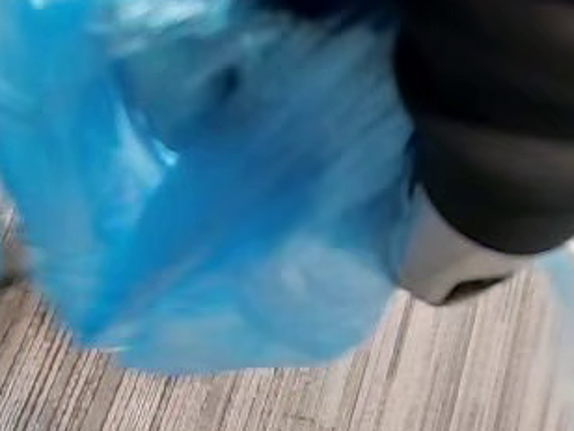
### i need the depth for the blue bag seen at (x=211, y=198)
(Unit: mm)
109 millimetres

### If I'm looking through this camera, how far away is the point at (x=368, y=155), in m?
0.10 metres

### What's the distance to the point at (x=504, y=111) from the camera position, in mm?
58 millimetres

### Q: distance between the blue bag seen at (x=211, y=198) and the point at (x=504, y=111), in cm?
6 centimetres

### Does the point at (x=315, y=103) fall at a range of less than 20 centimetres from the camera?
Yes

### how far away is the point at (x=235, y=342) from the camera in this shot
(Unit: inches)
5 inches

